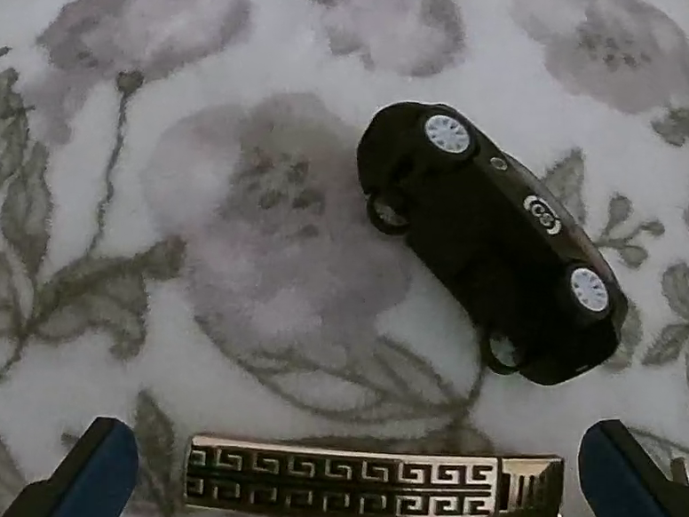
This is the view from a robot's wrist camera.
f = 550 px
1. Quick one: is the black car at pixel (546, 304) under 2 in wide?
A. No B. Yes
B.
